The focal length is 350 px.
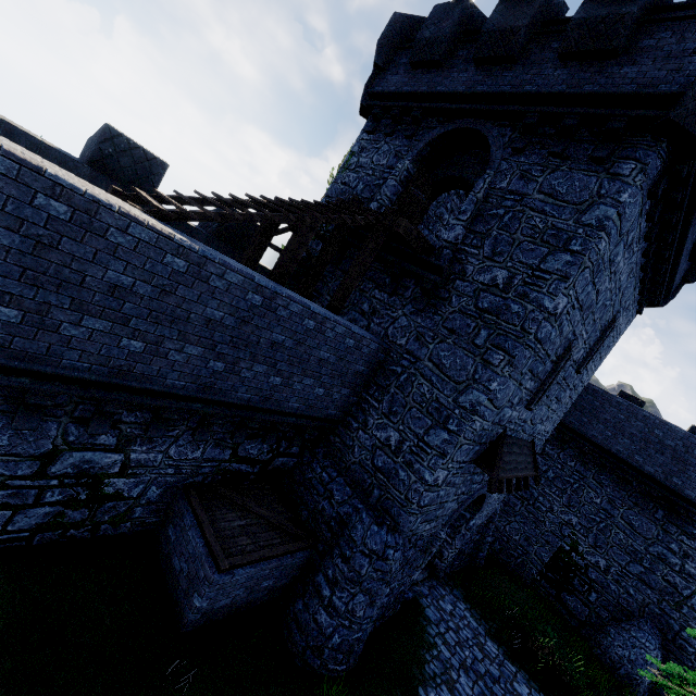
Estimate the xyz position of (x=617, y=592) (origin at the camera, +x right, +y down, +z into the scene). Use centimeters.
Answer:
(1244, 1128, 1608)

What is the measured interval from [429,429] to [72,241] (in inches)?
308

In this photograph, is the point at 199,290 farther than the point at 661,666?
No

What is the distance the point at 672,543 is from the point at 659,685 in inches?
319

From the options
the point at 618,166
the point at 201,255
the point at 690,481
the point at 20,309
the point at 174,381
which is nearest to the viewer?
the point at 20,309

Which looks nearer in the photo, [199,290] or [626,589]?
[199,290]

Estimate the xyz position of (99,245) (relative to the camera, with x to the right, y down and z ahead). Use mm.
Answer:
(-3333, -1379, 4668)

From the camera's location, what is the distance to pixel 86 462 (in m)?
6.54

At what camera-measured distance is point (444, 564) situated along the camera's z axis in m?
13.7

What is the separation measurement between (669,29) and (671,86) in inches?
58.4

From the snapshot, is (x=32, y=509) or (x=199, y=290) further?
(x=32, y=509)

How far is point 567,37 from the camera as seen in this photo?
8.38 metres

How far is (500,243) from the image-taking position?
891 centimetres

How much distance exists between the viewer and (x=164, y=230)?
5.09 meters

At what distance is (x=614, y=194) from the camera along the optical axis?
766cm

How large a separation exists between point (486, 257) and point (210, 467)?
879 centimetres

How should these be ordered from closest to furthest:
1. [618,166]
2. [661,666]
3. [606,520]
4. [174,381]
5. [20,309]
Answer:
[20,309], [174,381], [618,166], [661,666], [606,520]

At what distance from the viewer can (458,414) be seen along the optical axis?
27.6ft

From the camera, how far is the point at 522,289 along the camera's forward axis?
828 centimetres

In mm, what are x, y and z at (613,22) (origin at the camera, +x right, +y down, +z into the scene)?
(5898, -7224, 7719)

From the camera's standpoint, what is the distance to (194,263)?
5.54m

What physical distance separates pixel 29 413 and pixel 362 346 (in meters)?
6.64

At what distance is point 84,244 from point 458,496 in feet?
35.4
